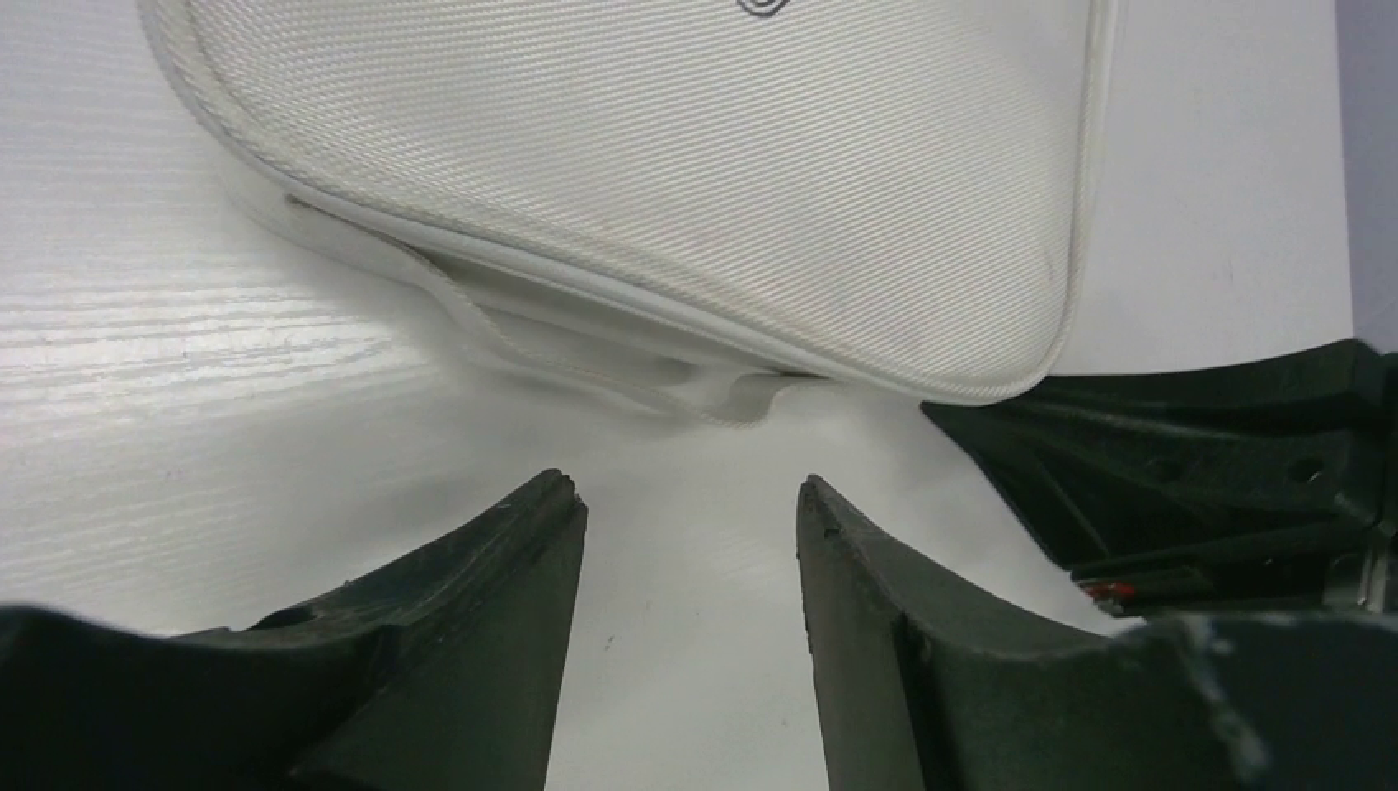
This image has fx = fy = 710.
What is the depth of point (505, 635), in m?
0.097
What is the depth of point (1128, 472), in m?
0.205
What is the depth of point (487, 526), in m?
0.107
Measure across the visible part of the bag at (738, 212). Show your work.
Real span ≈ 26.9 cm
Endpoints: (249, 212), (1088, 212)
Span in pixels = 1088 − 249 = 839 px
